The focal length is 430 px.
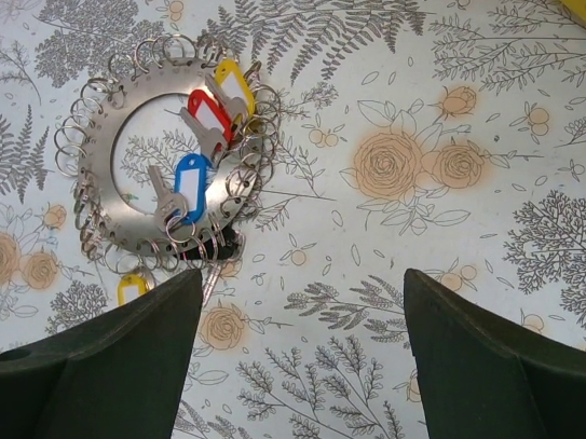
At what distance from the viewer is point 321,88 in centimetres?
27.2

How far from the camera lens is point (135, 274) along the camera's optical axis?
0.930 ft

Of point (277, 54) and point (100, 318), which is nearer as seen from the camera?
point (100, 318)

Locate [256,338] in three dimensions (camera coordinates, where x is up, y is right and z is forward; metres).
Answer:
(-0.072, -0.022, 0.257)

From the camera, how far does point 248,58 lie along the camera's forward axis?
28.9 cm

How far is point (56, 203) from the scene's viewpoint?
12.27 inches

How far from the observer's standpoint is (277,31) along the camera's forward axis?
0.287 m

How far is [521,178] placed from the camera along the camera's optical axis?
232mm

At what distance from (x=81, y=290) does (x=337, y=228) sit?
18.3cm

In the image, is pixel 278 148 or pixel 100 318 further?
pixel 278 148

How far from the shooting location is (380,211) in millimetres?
250

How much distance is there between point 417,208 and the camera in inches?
9.64

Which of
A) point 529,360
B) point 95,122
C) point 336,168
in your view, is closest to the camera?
point 529,360

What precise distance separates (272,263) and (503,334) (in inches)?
7.31

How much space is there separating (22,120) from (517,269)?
14.32 inches

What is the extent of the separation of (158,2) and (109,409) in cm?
31.4

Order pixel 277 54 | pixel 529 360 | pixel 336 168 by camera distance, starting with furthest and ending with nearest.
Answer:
1. pixel 277 54
2. pixel 336 168
3. pixel 529 360

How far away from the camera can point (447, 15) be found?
10.16 inches

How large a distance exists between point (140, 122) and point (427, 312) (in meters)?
0.254

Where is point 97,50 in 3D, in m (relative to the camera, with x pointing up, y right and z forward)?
(0.128, -0.148, 0.324)

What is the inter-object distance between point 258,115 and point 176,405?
194 millimetres

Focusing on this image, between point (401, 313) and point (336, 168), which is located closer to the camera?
point (401, 313)

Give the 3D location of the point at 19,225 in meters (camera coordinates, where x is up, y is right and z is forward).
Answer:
(-0.005, -0.202, 0.317)
